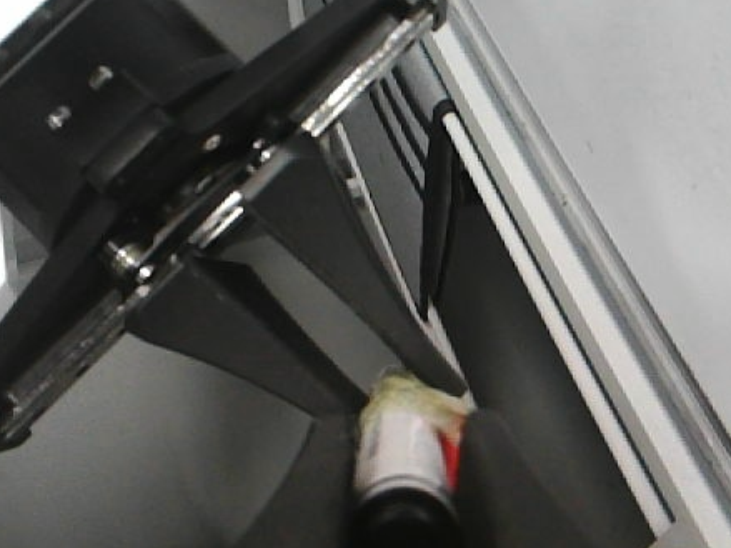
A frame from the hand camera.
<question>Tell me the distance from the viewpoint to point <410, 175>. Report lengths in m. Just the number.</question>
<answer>0.647</answer>
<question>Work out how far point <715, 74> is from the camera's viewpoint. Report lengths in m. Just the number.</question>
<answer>0.244</answer>
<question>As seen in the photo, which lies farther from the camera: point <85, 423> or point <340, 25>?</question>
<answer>point <85, 423></answer>
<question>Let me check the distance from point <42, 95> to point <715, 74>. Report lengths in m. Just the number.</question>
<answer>0.189</answer>
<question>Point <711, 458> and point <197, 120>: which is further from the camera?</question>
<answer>point <711, 458></answer>
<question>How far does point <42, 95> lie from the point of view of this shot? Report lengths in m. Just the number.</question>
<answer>0.184</answer>
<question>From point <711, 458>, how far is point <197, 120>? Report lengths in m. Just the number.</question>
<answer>0.230</answer>
